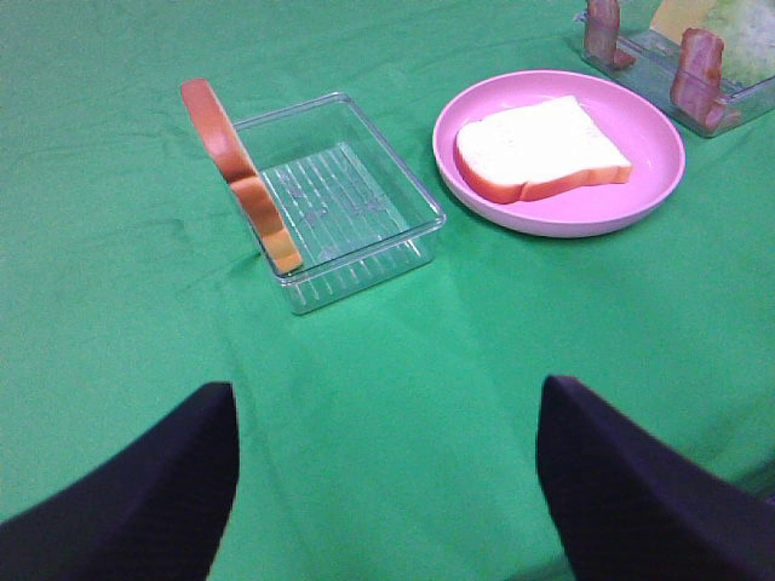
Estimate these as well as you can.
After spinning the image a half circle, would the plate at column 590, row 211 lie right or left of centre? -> Left.
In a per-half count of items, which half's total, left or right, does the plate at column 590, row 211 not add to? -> Left.
